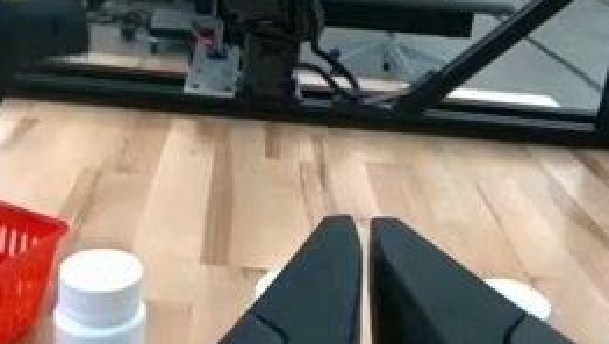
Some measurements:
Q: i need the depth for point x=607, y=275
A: About 615 mm
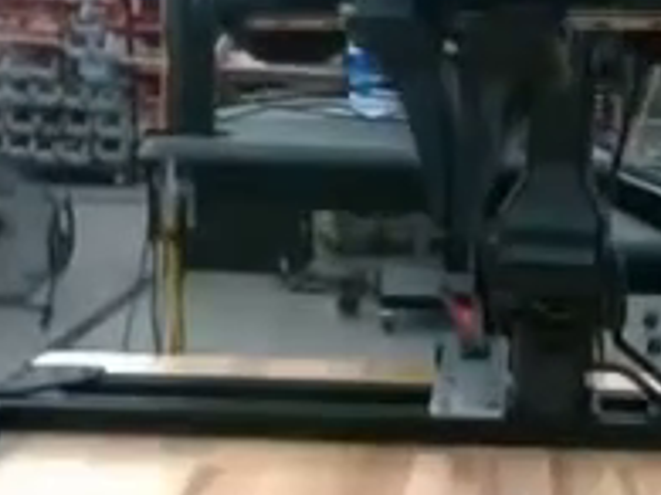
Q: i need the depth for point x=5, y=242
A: About 4006 mm
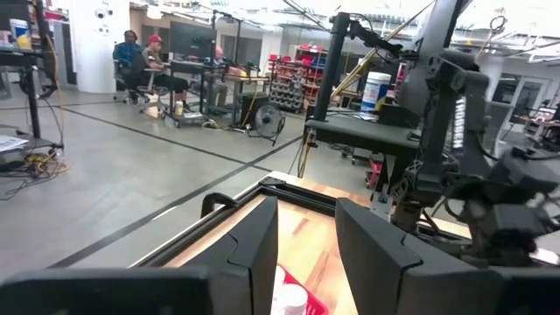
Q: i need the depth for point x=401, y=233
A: About 75 mm
